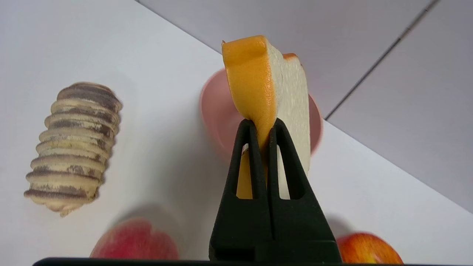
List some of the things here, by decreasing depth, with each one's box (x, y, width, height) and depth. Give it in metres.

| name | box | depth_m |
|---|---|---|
| pink bowl | [200, 69, 123, 92] | 0.337 |
| brown striped bread roll | [24, 82, 98, 134] | 0.240 |
| red yellow apple | [337, 232, 66, 32] | 0.228 |
| red yellow apple | [90, 218, 88, 42] | 0.189 |

